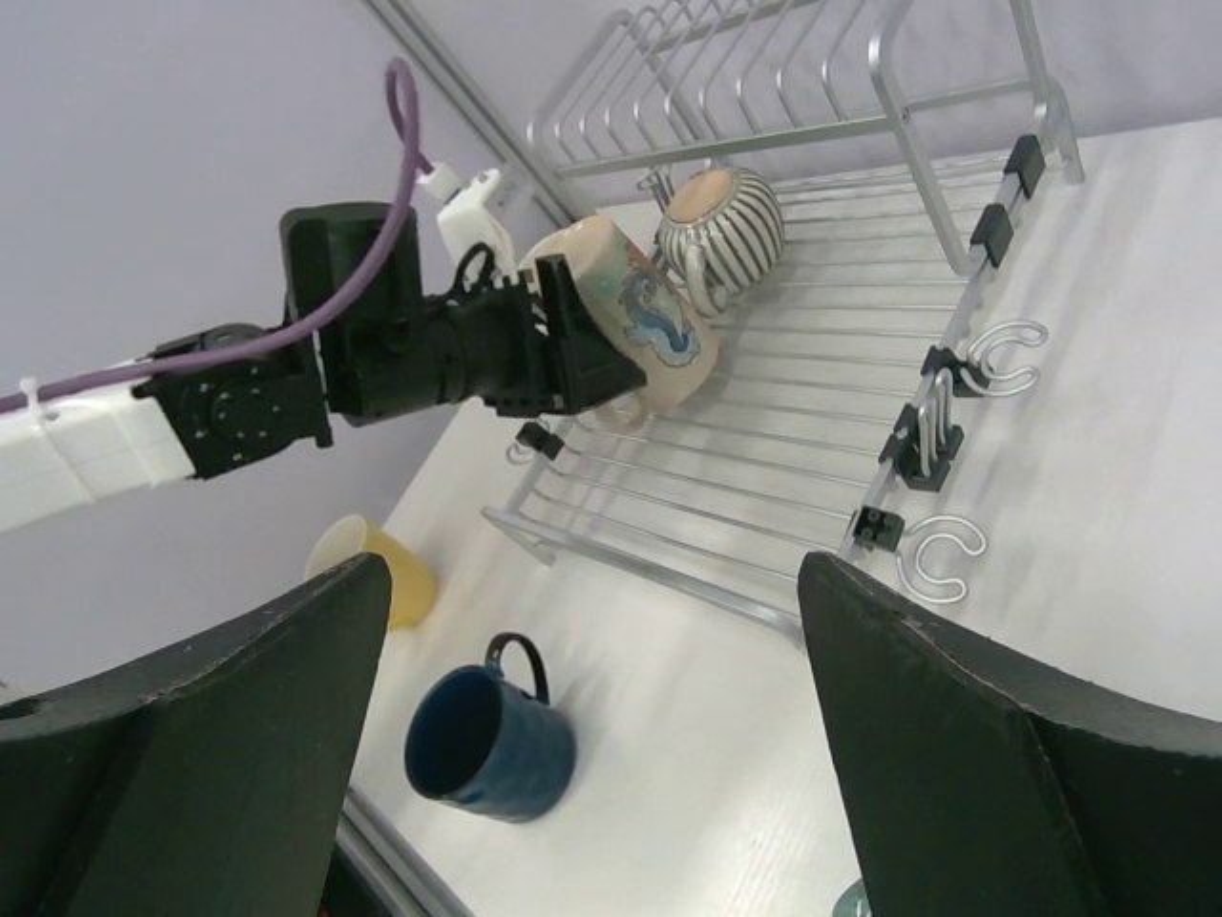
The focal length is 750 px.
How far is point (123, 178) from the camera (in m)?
0.69
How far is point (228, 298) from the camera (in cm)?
76.9
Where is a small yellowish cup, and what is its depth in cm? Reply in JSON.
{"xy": [411, 581], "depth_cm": 70.5}
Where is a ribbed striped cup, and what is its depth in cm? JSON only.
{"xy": [726, 228], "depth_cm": 58.6}
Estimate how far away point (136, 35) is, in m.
0.69
